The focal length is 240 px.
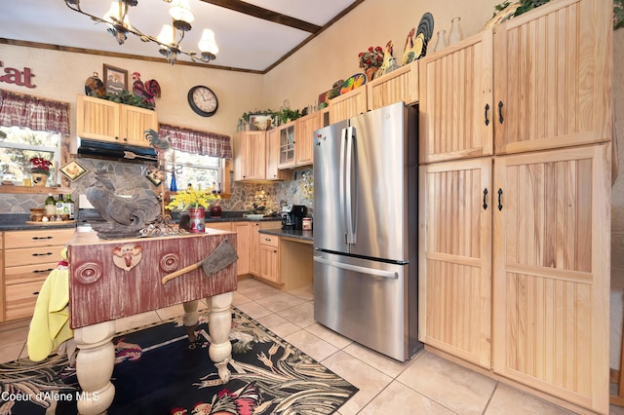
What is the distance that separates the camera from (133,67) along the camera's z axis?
3.49 m

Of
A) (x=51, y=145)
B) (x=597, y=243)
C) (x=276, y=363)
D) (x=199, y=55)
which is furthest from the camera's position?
(x=199, y=55)

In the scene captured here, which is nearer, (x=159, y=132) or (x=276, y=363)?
(x=276, y=363)

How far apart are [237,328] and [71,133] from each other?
126 inches

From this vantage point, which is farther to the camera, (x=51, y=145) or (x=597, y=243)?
(x=51, y=145)

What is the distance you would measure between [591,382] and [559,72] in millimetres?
1641

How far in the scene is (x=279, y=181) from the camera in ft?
14.4

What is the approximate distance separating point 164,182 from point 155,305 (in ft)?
2.39

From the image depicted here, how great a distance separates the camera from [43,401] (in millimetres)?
1428

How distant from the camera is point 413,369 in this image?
5.65 ft

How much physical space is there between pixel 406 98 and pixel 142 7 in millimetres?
3006

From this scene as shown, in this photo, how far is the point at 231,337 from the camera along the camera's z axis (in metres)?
2.15

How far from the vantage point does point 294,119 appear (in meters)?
3.71

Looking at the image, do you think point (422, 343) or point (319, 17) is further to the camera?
point (319, 17)

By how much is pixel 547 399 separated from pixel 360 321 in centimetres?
115

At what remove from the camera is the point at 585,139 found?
1.27 m

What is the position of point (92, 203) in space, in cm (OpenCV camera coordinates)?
(-102, -2, 114)

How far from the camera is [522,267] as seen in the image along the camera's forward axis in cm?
146

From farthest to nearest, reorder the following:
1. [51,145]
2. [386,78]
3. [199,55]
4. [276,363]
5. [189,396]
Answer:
[199,55] > [51,145] > [386,78] > [276,363] > [189,396]

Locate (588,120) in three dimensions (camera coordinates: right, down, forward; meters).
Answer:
(1.43, -0.45, 1.26)

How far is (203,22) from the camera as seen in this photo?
3.08 m

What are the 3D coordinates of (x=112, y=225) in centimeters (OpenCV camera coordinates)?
(-100, 9, 123)

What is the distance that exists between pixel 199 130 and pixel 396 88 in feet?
10.6
